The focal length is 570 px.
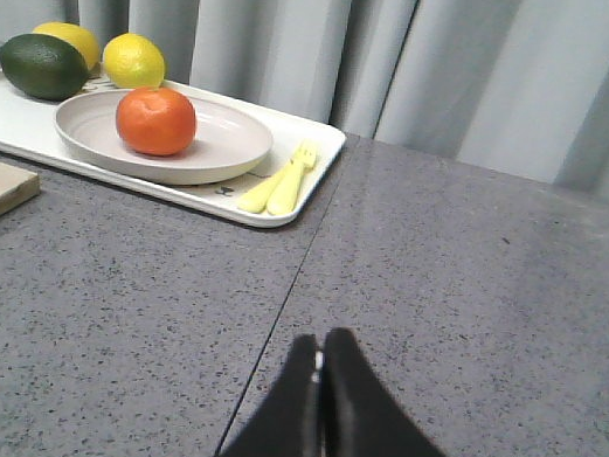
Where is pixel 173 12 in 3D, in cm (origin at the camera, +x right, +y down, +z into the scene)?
(-16.1, -26.7, 71.3)

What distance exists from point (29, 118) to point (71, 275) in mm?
274

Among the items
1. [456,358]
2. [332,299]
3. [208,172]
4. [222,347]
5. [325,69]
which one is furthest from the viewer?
[325,69]

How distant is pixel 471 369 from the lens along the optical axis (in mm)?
351

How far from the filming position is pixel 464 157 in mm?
709

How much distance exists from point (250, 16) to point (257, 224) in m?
0.34

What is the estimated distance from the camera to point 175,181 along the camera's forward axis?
1.570 ft

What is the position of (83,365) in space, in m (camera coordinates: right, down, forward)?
(-0.114, 0.071, 0.304)

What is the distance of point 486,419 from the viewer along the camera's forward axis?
12.47 inches

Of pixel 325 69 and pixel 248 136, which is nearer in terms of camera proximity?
pixel 248 136

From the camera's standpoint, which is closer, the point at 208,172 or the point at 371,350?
the point at 371,350

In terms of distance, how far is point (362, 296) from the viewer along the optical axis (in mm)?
402

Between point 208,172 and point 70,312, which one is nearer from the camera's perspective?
point 70,312

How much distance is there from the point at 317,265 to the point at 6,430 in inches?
8.83

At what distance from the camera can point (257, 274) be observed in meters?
0.40

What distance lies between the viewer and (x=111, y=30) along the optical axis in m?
0.77

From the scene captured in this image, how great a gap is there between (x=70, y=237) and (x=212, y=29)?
380mm

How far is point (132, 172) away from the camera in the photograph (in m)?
0.47

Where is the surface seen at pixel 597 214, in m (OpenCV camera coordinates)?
(0.321, -0.015, 0.619)

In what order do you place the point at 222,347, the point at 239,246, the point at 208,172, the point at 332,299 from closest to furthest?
the point at 222,347
the point at 332,299
the point at 239,246
the point at 208,172

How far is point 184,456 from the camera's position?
266mm

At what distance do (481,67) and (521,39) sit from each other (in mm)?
52
